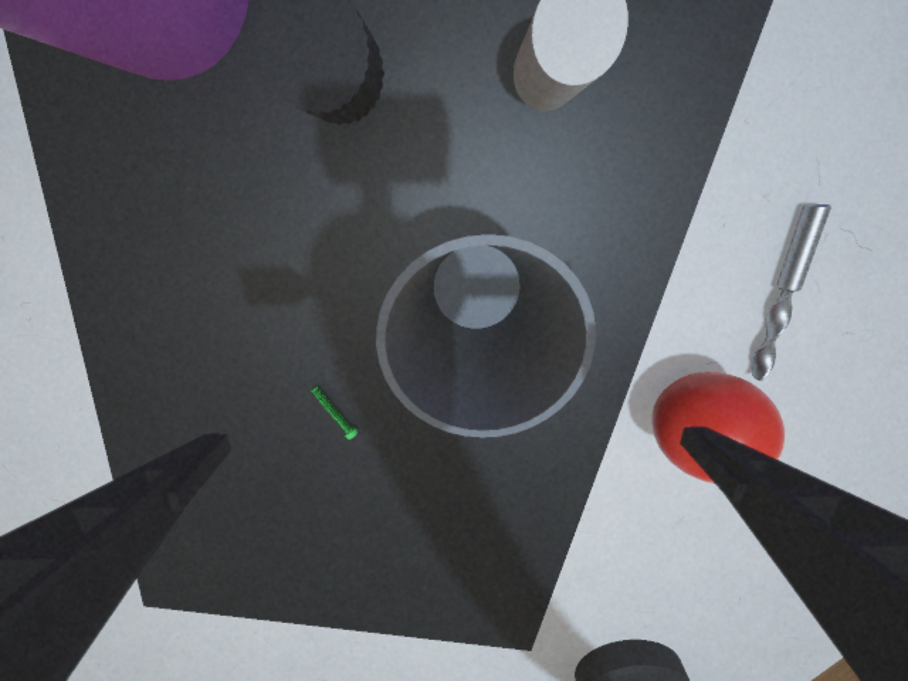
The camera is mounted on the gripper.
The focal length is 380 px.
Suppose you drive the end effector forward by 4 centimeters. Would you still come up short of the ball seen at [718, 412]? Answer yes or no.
yes
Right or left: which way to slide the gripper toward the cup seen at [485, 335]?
The cup seen at [485, 335]? right.
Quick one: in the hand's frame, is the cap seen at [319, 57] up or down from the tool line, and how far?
9.8 centimeters up in the tool frame.
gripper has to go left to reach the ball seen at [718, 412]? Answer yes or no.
no
